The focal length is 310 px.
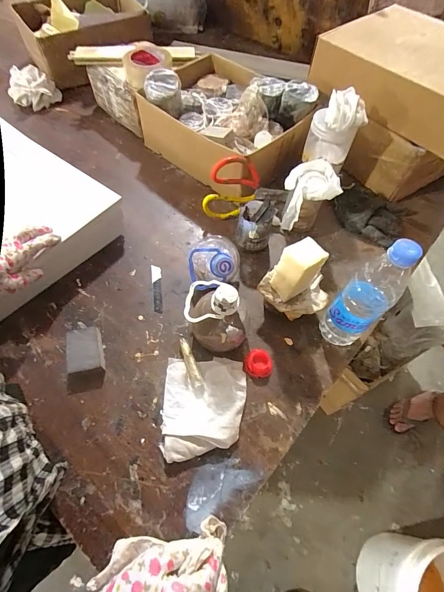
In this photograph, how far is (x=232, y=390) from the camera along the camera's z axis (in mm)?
460

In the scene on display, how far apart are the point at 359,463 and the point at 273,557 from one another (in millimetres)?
428

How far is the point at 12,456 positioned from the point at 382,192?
2.502ft

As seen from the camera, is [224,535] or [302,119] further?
[302,119]

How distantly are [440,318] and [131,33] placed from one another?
46.45 inches

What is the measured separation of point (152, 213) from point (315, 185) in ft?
1.063

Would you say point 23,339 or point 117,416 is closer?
point 117,416

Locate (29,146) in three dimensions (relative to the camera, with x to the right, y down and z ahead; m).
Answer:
(-0.386, -0.299, 0.619)

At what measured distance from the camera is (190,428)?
429 mm

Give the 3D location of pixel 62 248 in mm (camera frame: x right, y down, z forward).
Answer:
(-268, -80, 519)

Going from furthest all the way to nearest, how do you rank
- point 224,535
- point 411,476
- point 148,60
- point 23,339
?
point 411,476 > point 148,60 > point 23,339 > point 224,535

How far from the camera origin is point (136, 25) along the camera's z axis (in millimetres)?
809

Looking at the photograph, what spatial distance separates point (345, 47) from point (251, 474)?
768mm

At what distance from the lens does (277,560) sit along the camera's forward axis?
990 mm

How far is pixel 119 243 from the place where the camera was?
602 mm

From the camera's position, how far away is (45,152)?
0.611 metres

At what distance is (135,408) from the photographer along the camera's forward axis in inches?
17.99

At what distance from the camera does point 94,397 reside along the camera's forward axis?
46.2 centimetres

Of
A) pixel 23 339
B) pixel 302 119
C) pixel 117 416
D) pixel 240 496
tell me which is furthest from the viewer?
pixel 302 119

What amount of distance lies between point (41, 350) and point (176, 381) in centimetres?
22.4

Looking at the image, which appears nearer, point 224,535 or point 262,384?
point 224,535

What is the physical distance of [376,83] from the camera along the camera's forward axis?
22.88 inches

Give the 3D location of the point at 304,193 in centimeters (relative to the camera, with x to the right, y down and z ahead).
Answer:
(14.2, -17.6, 54.3)
